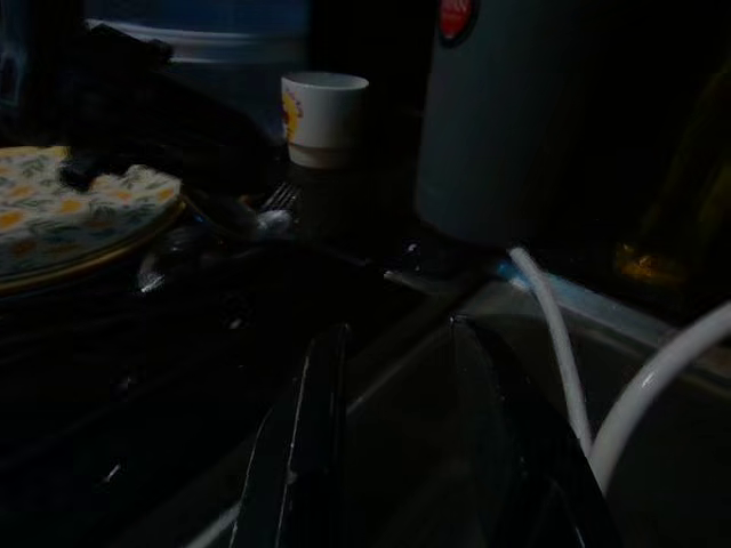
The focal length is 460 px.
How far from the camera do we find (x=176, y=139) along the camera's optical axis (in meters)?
0.231

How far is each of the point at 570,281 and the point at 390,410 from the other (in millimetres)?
169

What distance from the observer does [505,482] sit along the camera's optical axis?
69 mm

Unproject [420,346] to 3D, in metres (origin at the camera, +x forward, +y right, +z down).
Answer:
(0.280, 0.035, 0.050)

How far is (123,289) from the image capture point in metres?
0.240

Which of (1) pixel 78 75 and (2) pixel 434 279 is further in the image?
(2) pixel 434 279

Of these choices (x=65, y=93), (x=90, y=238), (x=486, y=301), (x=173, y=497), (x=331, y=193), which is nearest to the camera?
(x=173, y=497)

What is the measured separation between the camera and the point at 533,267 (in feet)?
1.094

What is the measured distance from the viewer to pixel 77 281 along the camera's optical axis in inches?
9.45

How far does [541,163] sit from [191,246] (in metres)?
0.236

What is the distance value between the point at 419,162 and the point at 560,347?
17.2 centimetres

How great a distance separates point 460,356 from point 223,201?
0.820 ft

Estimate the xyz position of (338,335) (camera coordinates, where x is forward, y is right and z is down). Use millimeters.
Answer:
(99, -5, 15)

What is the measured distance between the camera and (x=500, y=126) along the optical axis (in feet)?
0.988

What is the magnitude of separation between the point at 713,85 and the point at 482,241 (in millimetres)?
161

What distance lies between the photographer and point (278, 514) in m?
0.060

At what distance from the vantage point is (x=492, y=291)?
337 millimetres

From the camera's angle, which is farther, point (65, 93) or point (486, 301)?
point (486, 301)

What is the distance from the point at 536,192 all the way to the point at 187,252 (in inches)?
9.33

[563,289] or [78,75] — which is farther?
[563,289]

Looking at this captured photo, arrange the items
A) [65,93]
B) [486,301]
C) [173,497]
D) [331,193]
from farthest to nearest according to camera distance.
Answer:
[331,193]
[486,301]
[65,93]
[173,497]

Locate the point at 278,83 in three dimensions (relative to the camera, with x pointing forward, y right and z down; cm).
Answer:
(45.2, -8.4, -17.7)

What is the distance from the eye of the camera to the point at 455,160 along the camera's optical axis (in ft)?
1.073
